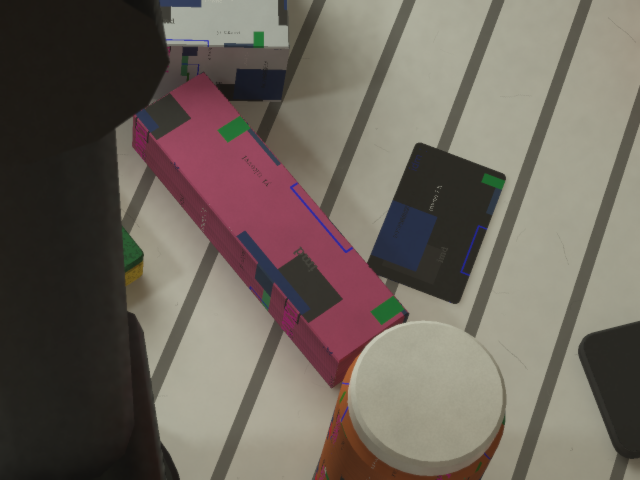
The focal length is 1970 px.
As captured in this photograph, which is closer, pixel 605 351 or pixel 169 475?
pixel 169 475

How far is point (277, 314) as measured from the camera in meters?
1.033

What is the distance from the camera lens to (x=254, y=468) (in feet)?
3.296

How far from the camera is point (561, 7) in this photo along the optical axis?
3.767ft

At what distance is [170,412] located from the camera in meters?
1.013

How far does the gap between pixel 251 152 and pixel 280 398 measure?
5.16 inches

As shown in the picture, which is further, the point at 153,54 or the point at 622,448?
the point at 622,448

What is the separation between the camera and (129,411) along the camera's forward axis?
81.9cm

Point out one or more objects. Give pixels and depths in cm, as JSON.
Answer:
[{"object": "jar", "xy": [416, 408], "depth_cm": 87.3}, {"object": "box", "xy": [265, 226], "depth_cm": 102.5}]

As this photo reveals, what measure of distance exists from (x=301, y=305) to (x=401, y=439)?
15.8 centimetres

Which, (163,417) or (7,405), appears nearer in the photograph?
(7,405)

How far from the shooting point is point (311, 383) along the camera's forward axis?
1.028 m

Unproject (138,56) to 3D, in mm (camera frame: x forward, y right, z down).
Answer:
(491, -45, -46)

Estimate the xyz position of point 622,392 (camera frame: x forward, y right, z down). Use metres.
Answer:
(1.035, 0.159, 0.080)

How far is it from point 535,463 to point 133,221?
0.817 ft

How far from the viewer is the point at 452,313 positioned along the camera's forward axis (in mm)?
1054

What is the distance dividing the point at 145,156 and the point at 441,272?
17.2 centimetres

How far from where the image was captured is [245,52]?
1052 millimetres
